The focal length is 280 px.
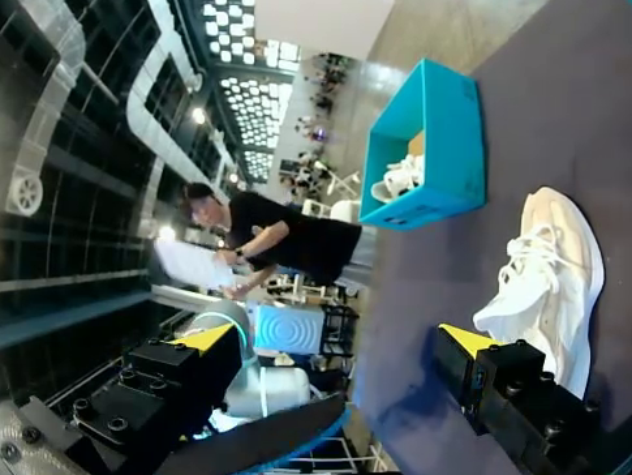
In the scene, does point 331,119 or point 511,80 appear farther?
point 331,119

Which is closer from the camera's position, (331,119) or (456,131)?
(456,131)

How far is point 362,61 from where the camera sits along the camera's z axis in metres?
5.464

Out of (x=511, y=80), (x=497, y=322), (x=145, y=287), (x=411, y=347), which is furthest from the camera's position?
(x=145, y=287)

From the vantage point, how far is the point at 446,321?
1.615 feet

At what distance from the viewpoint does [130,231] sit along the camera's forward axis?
537.4 centimetres

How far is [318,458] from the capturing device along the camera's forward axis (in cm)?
219.7

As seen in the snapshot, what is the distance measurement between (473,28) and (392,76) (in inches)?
79.94

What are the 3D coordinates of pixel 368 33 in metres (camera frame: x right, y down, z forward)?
(0.986, -4.208, 4.445)

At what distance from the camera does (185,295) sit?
21.379 feet

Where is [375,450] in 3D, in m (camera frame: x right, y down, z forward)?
(0.534, 2.113, 2.060)

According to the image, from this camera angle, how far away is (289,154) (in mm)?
7289

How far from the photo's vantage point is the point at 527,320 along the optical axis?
0.195 metres

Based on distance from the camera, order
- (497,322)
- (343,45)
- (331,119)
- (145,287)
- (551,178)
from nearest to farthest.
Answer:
(497,322), (551,178), (343,45), (145,287), (331,119)

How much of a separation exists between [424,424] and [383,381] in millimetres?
256

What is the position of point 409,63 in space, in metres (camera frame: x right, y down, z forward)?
(1.155, -2.220, 2.835)

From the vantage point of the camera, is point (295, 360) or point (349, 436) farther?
point (295, 360)

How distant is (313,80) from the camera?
21.753 ft

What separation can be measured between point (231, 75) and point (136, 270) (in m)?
5.840

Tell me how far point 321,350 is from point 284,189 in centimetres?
492.9

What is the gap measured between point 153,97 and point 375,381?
6.710 m

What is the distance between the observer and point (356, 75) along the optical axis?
583.8 centimetres

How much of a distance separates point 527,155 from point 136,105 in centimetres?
642.2
